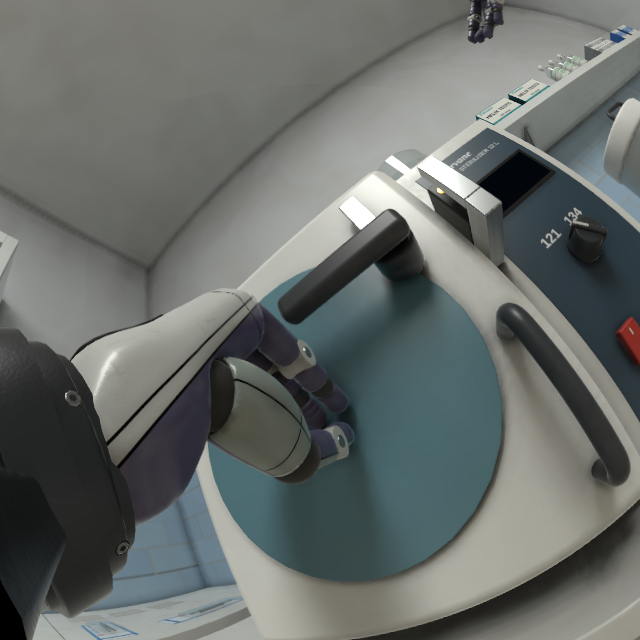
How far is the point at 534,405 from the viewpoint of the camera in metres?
0.128

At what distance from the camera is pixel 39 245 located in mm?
1056

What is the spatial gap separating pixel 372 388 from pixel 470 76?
1.523m

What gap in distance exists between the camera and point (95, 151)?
1111 mm

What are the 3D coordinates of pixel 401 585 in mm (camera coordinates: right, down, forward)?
(48, 158, 124)

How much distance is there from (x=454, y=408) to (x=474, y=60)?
170.3 centimetres

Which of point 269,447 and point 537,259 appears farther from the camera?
point 537,259

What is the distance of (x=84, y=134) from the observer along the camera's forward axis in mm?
1009

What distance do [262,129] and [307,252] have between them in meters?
1.642

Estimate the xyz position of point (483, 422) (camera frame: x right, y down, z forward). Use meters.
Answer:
(0.086, 0.054, 0.136)

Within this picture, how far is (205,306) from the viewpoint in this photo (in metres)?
0.097

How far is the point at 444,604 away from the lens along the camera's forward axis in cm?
10.6

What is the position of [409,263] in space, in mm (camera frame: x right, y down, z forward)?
(55, -34, 175)

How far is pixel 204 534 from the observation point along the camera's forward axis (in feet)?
2.821

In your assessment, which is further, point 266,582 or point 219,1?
point 219,1

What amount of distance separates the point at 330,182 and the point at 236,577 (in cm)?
121.4

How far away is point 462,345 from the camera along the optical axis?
0.156 meters

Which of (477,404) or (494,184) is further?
(494,184)

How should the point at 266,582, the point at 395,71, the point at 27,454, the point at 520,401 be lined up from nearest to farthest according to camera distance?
the point at 27,454
the point at 520,401
the point at 266,582
the point at 395,71

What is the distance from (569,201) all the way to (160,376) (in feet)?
0.984

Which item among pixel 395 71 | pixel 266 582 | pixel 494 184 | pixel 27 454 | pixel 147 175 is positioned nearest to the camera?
pixel 27 454

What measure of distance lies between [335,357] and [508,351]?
0.109 meters

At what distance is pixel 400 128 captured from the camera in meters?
1.024
